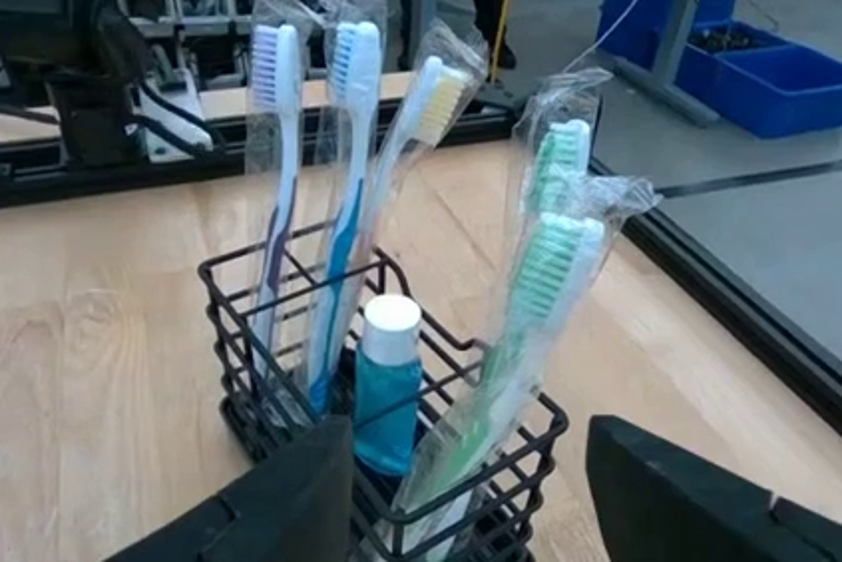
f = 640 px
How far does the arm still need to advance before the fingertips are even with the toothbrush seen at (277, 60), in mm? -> 154 mm more.
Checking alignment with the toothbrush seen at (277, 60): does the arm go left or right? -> Left.
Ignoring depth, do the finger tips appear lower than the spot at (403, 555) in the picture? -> No.
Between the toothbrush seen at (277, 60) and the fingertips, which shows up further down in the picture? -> The fingertips are further down in the picture.
